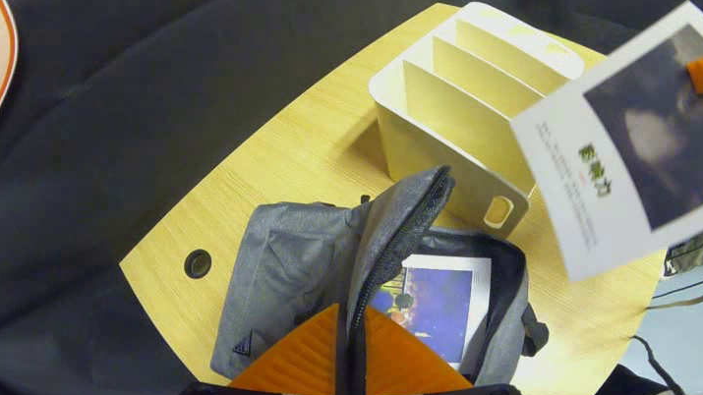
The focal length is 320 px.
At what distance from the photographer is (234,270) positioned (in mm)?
409

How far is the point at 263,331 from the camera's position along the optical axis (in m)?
0.350

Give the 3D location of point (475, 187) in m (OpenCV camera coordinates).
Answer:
(0.149, -0.013, 0.357)

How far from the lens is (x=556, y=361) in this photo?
0.307m

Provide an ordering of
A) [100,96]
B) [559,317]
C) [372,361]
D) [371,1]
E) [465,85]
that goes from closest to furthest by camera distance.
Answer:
1. [372,361]
2. [100,96]
3. [559,317]
4. [465,85]
5. [371,1]

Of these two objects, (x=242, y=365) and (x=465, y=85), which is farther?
(x=465, y=85)

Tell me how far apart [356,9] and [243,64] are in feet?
1.028

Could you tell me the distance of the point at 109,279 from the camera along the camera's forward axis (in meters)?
0.440

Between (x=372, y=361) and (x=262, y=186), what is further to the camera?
(x=262, y=186)

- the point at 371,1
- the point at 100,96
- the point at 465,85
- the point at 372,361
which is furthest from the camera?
the point at 371,1

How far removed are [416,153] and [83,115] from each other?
16.73 inches

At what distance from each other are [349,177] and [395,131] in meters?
0.153

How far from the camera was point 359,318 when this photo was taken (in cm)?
12.5

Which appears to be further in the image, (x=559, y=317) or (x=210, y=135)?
(x=210, y=135)

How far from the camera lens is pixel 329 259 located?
40.3 centimetres

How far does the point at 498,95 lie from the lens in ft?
1.325

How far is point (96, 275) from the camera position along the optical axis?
40.8 centimetres

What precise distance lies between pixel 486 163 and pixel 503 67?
201 mm

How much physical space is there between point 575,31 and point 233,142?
4.165 ft

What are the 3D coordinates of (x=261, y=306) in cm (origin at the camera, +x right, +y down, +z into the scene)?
(-11.5, 16.0, 37.2)

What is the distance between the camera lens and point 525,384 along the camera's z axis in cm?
30.0

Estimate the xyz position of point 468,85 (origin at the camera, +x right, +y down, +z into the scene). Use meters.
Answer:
(0.183, -0.194, 0.436)

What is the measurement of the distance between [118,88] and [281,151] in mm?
315
